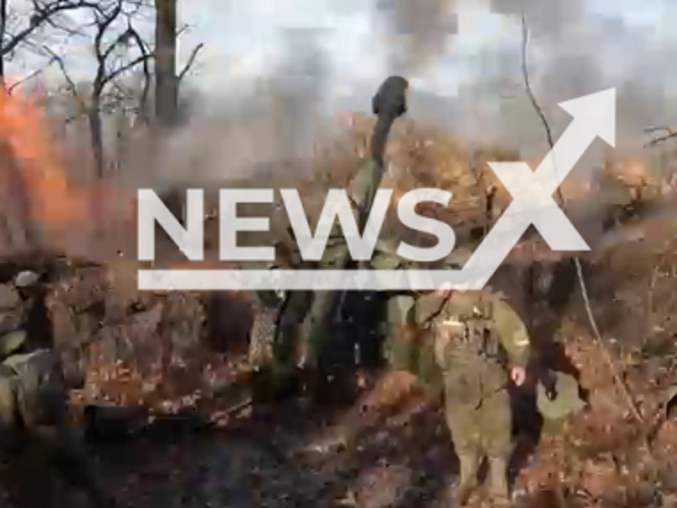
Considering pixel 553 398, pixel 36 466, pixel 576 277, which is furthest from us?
pixel 576 277

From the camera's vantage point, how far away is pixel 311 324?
37.5 feet

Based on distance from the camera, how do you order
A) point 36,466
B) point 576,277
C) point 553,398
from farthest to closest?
point 576,277
point 553,398
point 36,466

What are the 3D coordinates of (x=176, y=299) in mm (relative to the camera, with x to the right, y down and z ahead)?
(-1572, 439, 12860)

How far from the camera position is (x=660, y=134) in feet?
36.7

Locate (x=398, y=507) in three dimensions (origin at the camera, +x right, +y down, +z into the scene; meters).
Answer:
(0.40, 1.66, 8.67)

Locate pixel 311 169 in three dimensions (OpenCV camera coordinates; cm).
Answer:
(-28, -88, 1371)

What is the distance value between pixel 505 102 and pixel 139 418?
5.25 meters

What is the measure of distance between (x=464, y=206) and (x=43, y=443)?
6.27m

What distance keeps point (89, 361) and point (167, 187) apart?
2.08 metres

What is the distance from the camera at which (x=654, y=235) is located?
10889mm

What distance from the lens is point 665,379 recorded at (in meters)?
8.96

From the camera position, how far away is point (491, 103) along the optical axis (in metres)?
14.8

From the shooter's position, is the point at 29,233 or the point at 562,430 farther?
the point at 29,233

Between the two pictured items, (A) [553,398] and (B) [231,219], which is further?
(B) [231,219]

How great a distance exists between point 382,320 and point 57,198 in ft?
15.1

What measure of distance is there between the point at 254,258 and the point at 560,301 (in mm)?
2959

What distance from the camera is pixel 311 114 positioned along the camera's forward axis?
1619cm

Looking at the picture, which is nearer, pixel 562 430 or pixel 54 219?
pixel 562 430

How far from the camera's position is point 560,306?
11.7 m

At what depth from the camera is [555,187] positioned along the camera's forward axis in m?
12.0

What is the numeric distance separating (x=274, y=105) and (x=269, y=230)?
17.3 ft

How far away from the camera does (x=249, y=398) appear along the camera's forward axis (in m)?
11.3
